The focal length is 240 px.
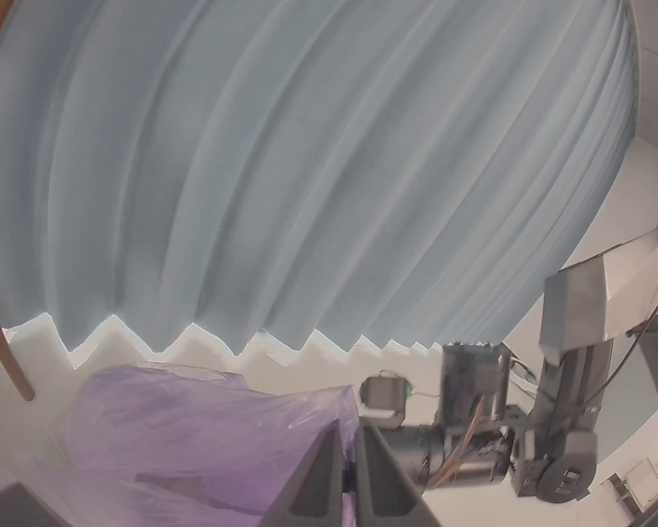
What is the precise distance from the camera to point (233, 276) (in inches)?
19.68

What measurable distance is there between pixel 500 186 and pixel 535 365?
6.703ft

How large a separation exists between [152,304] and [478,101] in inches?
36.14

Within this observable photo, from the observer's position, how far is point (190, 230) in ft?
1.22

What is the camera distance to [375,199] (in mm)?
516

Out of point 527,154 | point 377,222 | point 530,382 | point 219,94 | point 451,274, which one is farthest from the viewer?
point 530,382

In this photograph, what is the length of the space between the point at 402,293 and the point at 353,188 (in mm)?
466

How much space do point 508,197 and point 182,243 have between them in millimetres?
990

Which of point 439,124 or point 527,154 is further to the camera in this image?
point 527,154

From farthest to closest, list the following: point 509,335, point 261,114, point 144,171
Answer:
point 509,335, point 261,114, point 144,171

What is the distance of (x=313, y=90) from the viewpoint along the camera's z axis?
38.2cm

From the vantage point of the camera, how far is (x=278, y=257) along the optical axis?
454 millimetres

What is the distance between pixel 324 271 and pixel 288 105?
0.36m

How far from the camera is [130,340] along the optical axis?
0.44 metres

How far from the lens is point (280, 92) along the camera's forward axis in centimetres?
38.9

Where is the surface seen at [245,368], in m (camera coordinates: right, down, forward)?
(-0.219, 0.265, 0.563)

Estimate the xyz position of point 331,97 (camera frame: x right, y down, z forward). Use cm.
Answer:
(0.2, -28.7, 37.7)

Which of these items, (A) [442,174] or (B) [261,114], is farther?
(A) [442,174]

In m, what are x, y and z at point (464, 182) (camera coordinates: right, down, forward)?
(0.362, -0.229, 0.585)

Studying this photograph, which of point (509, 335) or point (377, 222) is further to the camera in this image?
point (509, 335)

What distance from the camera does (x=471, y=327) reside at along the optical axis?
1276 mm

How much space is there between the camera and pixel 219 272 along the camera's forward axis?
1.660 ft

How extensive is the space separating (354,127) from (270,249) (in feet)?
0.88
